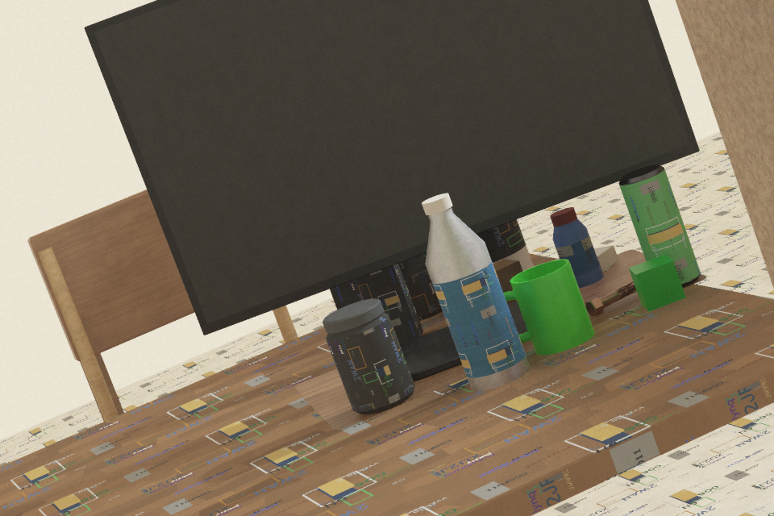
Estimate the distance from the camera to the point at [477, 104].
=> 2.66 m
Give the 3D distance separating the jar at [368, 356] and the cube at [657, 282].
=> 0.32 m
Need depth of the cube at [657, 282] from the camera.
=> 2.55 m
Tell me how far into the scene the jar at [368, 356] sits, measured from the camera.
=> 2.53 m
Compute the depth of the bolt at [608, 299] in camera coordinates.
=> 2.62 m
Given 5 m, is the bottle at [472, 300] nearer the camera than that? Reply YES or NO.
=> YES
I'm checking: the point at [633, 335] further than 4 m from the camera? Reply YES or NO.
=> NO
